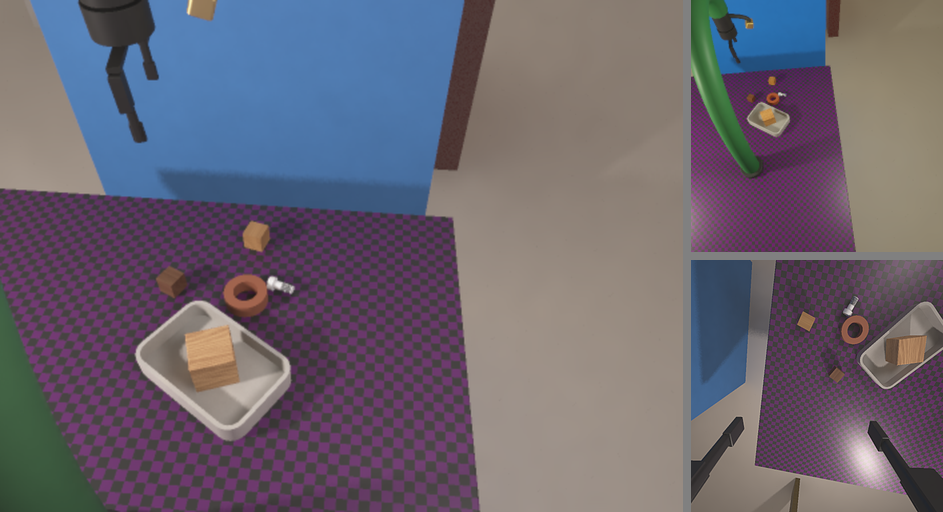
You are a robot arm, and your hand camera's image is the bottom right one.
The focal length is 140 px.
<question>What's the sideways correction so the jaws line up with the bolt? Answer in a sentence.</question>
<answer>The left/right gap between the gripper fingers and the bolt measures 8.7 cm to the right.</answer>
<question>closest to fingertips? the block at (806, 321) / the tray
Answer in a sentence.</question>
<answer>Of the block at (806, 321) and the tray, the one with less distance to the fingertips is the block.</answer>
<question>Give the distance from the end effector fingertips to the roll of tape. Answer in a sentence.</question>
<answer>From the end effector fingertips to the roll of tape it is 25.9 cm.</answer>
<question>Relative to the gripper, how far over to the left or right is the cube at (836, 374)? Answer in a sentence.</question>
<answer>The sideways correction needed to align the end effector with the cube at (836, 374) is 6.6 cm to the right.</answer>
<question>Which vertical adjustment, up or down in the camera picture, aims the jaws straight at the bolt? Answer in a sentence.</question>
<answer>The gripper, to aim squarely at the bolt, must move in the image up.</answer>
